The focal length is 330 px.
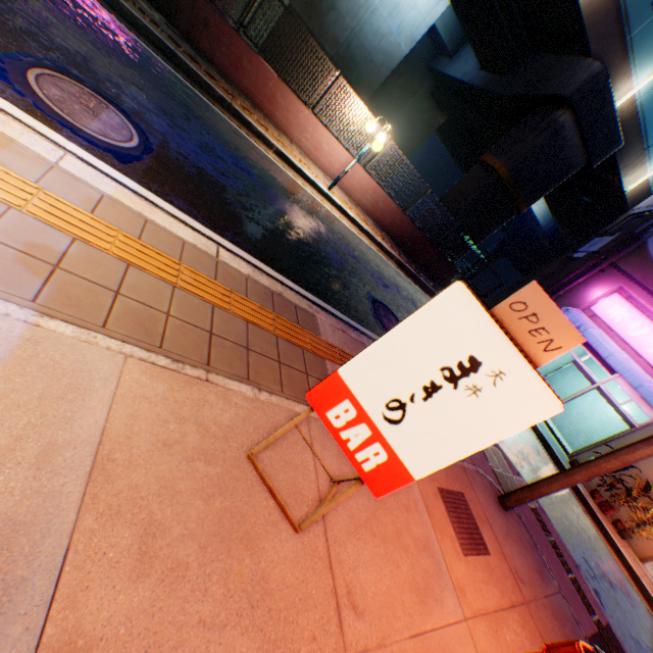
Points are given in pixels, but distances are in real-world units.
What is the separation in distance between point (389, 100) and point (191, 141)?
21.4 meters

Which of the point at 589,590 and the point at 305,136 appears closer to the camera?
the point at 589,590

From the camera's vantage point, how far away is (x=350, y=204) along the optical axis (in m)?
11.5

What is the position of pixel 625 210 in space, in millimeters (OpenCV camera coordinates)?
(16452, -6362, 17938)

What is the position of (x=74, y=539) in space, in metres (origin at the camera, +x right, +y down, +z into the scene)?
(-1.02, 0.86, 1.32)

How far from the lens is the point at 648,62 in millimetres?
12648

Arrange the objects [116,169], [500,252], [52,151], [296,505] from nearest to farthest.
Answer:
[296,505] < [52,151] < [116,169] < [500,252]

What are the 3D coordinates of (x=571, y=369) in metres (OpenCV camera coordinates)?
(11.93, 2.11, 15.88)

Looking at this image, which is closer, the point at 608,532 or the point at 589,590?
the point at 589,590

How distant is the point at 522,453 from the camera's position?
8.56 m

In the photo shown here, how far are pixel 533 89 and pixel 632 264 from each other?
8236mm

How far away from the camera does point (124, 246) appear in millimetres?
2490

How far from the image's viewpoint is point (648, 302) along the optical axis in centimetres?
1216

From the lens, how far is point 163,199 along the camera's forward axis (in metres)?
3.65

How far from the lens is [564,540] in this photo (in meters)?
6.67

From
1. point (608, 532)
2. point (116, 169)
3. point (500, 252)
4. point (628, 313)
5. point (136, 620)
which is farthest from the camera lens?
point (500, 252)

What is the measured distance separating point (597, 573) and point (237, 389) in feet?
29.9

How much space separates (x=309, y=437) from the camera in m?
2.70

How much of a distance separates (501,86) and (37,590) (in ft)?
67.0

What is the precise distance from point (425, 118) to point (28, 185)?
26369mm

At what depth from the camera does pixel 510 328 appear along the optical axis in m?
1.65

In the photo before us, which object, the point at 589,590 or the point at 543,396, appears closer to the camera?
the point at 543,396

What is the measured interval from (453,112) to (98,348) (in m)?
24.4
